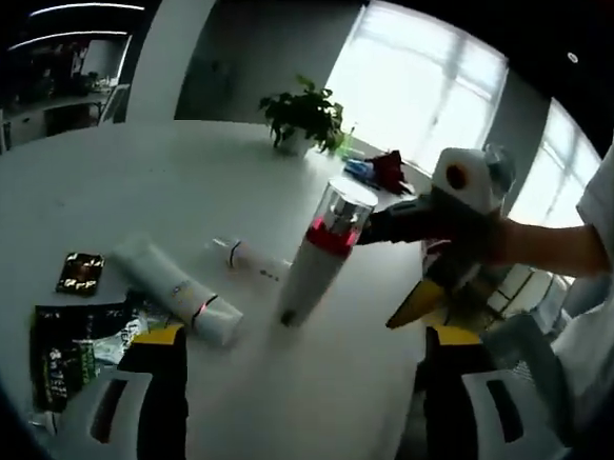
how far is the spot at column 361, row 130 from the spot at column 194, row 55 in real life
Estimated: 264.4 centimeters.
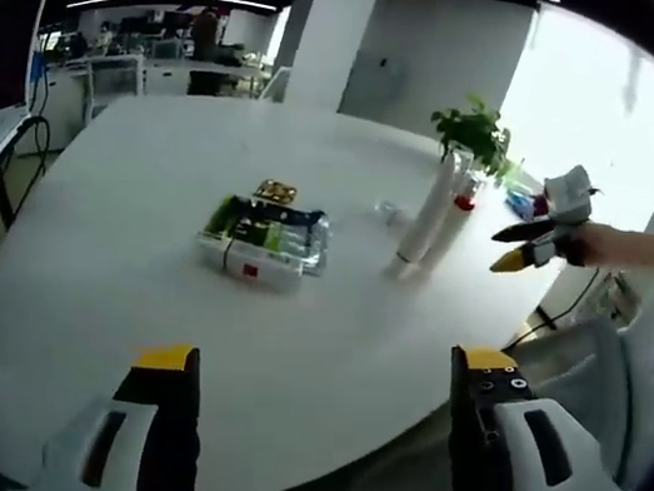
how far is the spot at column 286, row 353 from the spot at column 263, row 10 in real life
Estimated: 626.7 centimeters.
